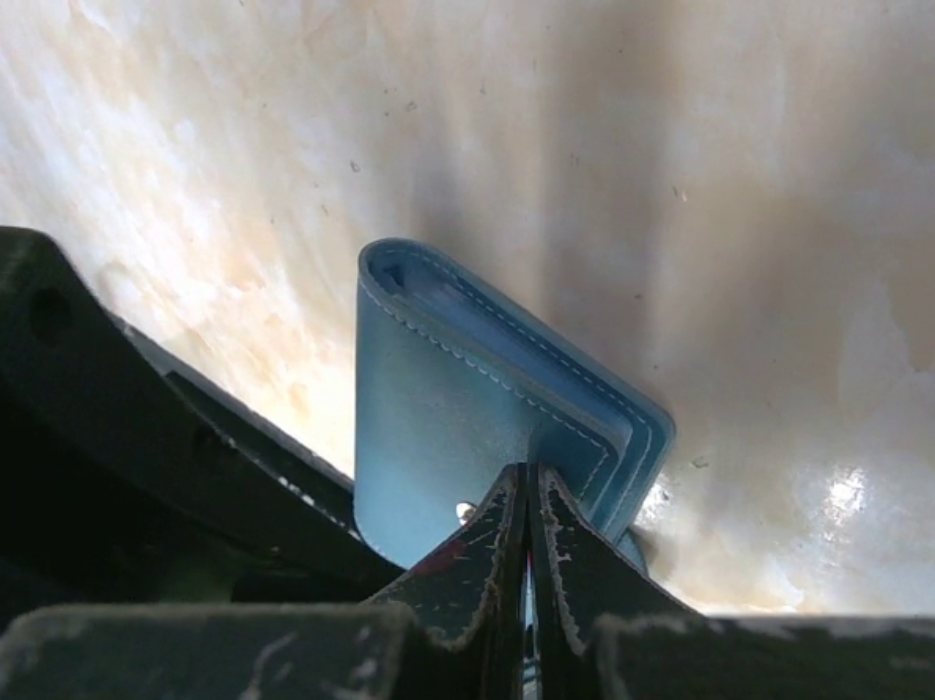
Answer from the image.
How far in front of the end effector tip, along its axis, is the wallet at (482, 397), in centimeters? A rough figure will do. 1
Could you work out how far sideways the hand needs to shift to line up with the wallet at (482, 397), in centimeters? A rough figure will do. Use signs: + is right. -1
